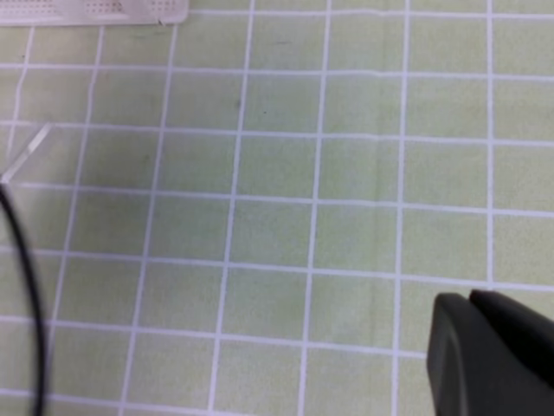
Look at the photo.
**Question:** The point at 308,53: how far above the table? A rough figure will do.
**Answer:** Roughly 0 cm.

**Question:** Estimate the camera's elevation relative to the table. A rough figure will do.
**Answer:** Roughly 29 cm.

